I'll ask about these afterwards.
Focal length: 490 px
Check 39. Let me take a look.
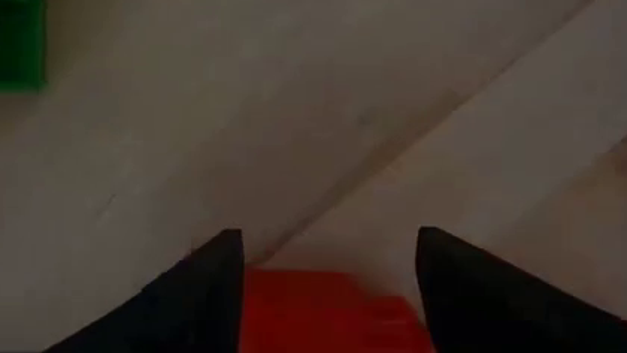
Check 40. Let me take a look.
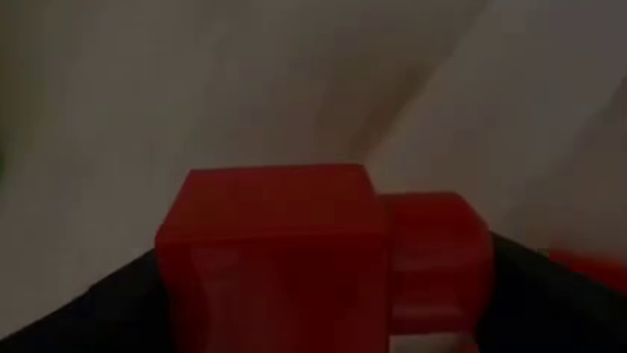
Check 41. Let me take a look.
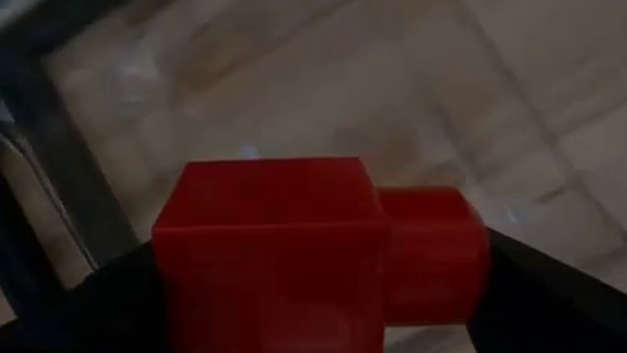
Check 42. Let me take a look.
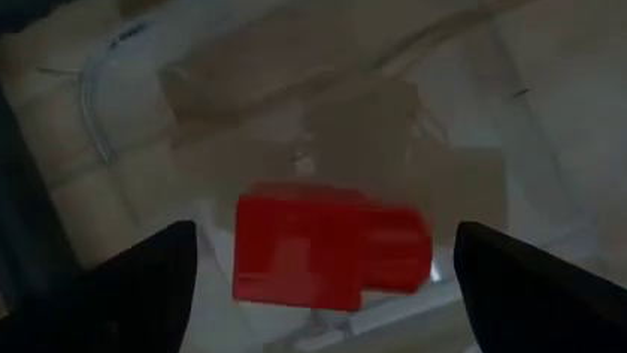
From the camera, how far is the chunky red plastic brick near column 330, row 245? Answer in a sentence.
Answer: The depth at the chunky red plastic brick near column 330, row 245 is 0.144 m.
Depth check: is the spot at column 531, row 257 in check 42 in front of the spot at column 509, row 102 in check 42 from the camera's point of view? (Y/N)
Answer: Y
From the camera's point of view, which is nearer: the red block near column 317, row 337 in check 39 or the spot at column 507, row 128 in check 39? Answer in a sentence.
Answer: Of the red block near column 317, row 337 in check 39 and the spot at column 507, row 128 in check 39, nearest the camera position is the red block near column 317, row 337 in check 39.
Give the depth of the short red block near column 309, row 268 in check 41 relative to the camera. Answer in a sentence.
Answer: The short red block near column 309, row 268 in check 41 sits 0.080 m from the camera.
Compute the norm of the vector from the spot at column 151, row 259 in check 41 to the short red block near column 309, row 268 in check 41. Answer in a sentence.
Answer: The distance from the spot at column 151, row 259 in check 41 to the short red block near column 309, row 268 in check 41 is 0.027 m.
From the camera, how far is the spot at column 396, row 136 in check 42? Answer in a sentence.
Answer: Relative to the camera, the spot at column 396, row 136 in check 42 sits at a depth of 0.170 m.
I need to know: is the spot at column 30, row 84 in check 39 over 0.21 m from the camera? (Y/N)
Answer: N
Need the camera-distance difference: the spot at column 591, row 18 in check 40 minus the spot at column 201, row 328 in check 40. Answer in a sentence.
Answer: The depth offset of the spot at column 591, row 18 in check 40 relative to the spot at column 201, row 328 in check 40 is 0.067 m.
